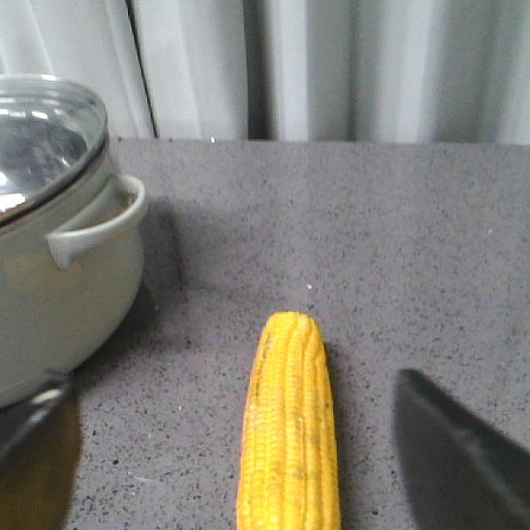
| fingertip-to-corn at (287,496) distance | 17 cm. |
